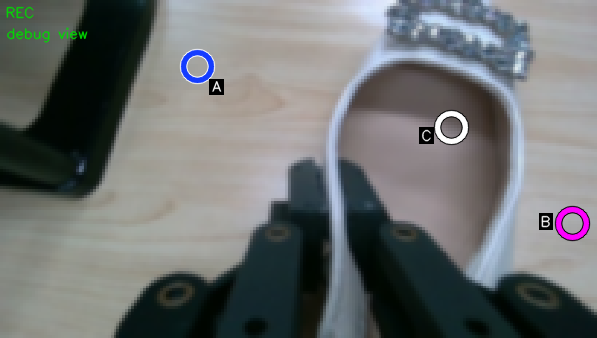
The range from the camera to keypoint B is 13.2 centimetres.
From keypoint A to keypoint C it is 14.1 centimetres.
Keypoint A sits 17.8 centimetres from the camera.
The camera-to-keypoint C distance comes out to 14.5 centimetres.
